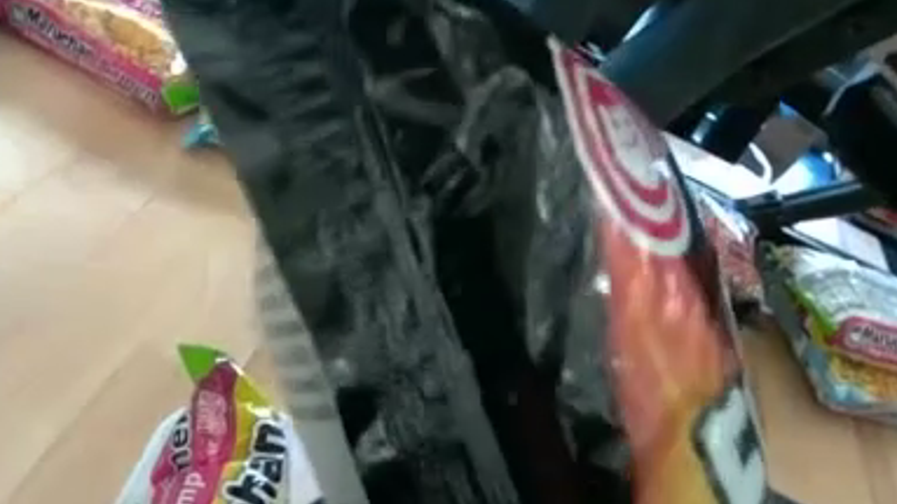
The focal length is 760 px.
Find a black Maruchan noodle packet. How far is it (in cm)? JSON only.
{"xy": [495, 296], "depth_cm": 5.8}
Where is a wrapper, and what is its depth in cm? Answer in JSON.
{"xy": [83, 10], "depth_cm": 44.7}
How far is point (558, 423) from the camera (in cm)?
6.0
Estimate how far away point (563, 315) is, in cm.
5.9
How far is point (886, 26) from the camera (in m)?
0.127
